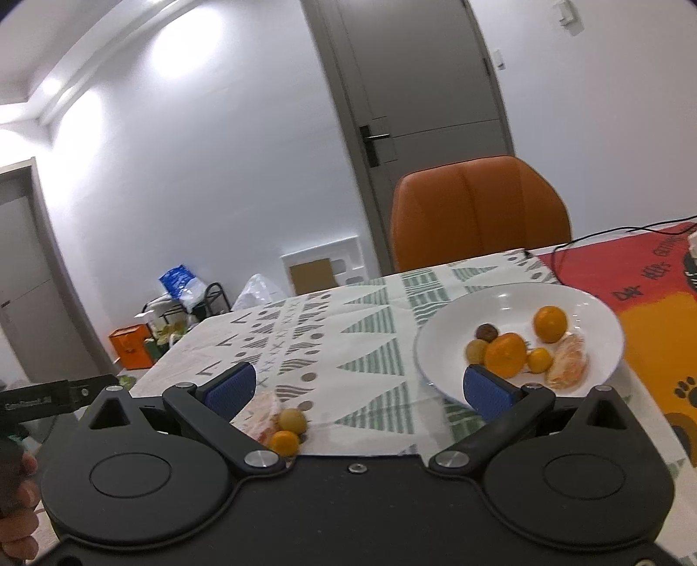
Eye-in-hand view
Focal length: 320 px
Q: The point at [490, 150] is how far from the point at [600, 351]?
[A] 1.59 meters [B] 4.14 meters [C] 2.57 meters
A: A
Q: i need the depth for the point at [321, 209]
[A] 2.50 meters [B] 1.73 meters
A: B
Q: what's the gap in depth from the point at [600, 351] to the point at [254, 220]
[A] 3.12 meters [B] 1.55 meters
A: B
Q: Compute the depth of the point at [438, 188] in camera coordinates.
[A] 4.20 meters [B] 0.78 meters [C] 1.36 meters [D] 2.39 meters
A: B
Q: Which has the lower depth value, the point at [277, 217] or the point at [490, 150]?
[A] the point at [490, 150] [B] the point at [277, 217]
A: A
Q: Tell me the distance from the viewpoint to the point at [552, 158].
[A] 2.31 meters [B] 1.13 meters
A: B
Q: how far apart the point at [438, 188] and the point at [254, 220]
[A] 1.29 meters [B] 0.78 meters
A: A
